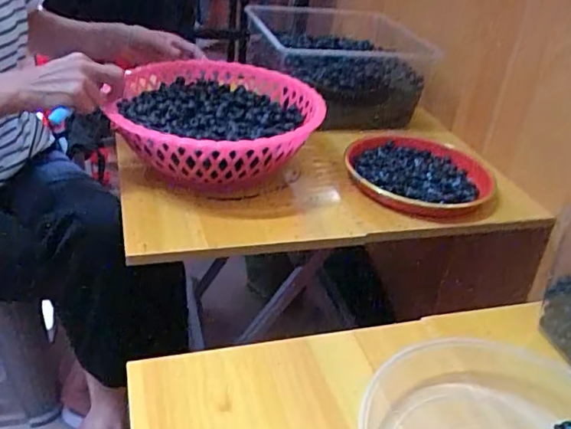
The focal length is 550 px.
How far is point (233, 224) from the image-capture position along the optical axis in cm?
71.6

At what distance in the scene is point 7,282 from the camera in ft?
2.704

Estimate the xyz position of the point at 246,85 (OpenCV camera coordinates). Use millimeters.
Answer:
(-64, -210, 900)

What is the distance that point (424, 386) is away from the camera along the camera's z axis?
501 millimetres

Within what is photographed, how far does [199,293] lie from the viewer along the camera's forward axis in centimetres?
119.4

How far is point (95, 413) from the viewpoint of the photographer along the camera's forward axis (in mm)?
831

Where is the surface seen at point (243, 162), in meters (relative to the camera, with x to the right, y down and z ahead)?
(-0.052, -0.065, 0.690)

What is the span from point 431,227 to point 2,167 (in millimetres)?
621

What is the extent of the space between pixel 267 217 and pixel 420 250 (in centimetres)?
37.3

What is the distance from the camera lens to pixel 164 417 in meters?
0.451

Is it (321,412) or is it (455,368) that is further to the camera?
(455,368)

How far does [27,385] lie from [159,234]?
0.468 meters

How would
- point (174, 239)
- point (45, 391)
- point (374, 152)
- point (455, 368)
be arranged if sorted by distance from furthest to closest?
1. point (45, 391)
2. point (374, 152)
3. point (174, 239)
4. point (455, 368)

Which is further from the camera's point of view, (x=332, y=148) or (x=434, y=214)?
(x=332, y=148)

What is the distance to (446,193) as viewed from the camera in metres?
0.798

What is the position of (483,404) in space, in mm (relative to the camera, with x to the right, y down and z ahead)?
(174, 167, 486)

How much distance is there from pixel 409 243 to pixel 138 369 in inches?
23.78

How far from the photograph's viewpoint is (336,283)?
3.371 ft

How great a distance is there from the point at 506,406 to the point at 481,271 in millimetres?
533

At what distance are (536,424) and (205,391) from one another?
0.930 ft

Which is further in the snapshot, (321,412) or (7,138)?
(7,138)

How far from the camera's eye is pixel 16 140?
82.1cm

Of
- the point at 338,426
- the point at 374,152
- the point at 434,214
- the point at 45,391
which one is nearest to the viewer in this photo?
the point at 338,426
